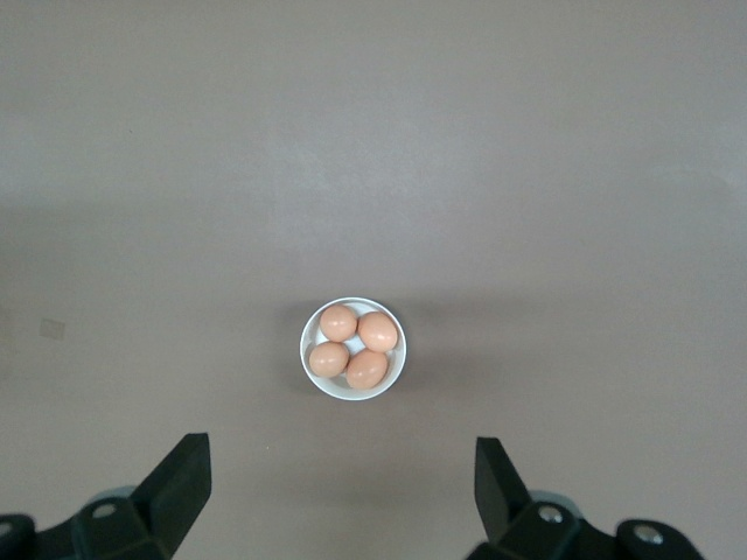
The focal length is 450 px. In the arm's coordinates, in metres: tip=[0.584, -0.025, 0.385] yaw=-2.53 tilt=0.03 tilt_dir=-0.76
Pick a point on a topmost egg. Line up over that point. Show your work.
Topmost egg: pixel (339, 321)
Going straight down, the gripper lands at: (366, 306)
Offset right in the image ≈ -0.030 m
Offset up in the image ≈ -0.012 m
Image right, in the arm's axes = (cos(yaw), sin(yaw)) = (cos(-2.53), sin(-2.53)) = (-0.819, -0.574)
Image up, in the arm's axes = (-sin(yaw), cos(yaw)) = (0.574, -0.819)
Move = offset right × image right + offset up × image up = -0.030 × (-0.819, -0.574) + (-0.012) × (0.574, -0.819) = (0.018, 0.027) m
Goal = tip + move = (0.584, -0.025) + (0.018, 0.027) = (0.602, 0.002) m
Distance to move = √(0.018² + 0.027²) = 0.032 m
Lined up before moving (within 0.02 m)? 0.032 ≥ 0.02, so no
